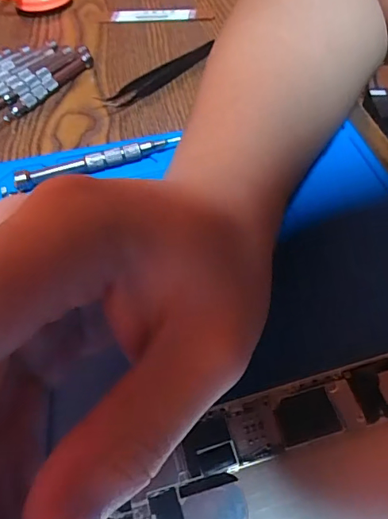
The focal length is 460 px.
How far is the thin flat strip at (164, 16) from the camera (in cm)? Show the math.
Endpoints: (101, 18), (213, 16)
Physical size ≈ 10.3 cm
Size in the image = √((213 - 101)² + (18 - 16)²) = 112 px
Depth = focal length × physical size / size in the image = 460 × 10.3 / 112 = 42.3 cm
